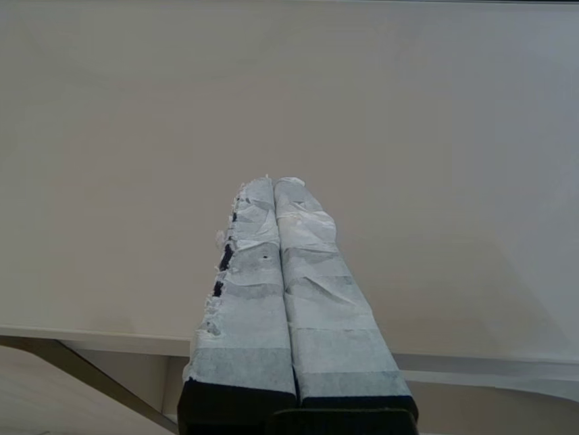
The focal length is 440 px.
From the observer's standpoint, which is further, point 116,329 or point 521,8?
point 521,8

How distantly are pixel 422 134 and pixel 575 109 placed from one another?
106 millimetres

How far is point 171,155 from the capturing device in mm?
260

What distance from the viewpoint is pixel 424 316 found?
22.1 centimetres

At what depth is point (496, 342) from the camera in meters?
0.217

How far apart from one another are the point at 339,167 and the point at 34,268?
0.179 m

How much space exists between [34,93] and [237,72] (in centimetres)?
13.9

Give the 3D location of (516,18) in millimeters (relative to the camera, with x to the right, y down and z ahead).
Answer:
(172, -152, 359)

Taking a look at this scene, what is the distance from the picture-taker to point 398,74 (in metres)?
0.316

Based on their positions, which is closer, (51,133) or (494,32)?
(51,133)

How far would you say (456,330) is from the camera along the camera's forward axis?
0.716 feet

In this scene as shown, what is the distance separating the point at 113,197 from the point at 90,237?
0.027 meters

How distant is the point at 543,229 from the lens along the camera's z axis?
25.6cm

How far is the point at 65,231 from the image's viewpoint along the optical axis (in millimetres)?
226

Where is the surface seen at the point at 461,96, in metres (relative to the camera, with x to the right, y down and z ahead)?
(0.113, -0.081, 0.309)

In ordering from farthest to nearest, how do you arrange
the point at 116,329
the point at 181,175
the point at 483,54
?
1. the point at 483,54
2. the point at 181,175
3. the point at 116,329

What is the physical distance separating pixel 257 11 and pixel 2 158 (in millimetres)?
216

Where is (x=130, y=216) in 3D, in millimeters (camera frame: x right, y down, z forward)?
(-88, 0, 235)

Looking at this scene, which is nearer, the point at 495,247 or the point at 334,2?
the point at 495,247

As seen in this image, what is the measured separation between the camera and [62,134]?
0.859ft

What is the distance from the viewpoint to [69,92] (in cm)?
28.2

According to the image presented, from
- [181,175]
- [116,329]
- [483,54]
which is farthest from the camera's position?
[483,54]

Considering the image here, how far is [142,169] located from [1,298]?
10.2 cm
